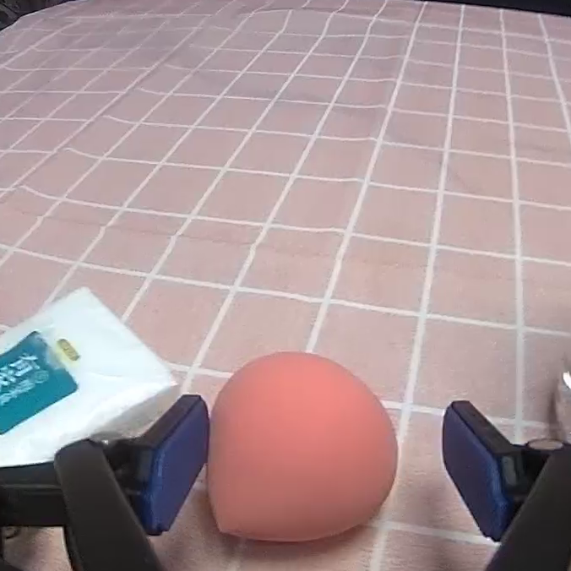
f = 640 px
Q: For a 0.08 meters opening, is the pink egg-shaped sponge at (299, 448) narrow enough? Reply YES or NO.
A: YES
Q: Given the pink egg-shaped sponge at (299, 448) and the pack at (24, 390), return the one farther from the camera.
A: the pack
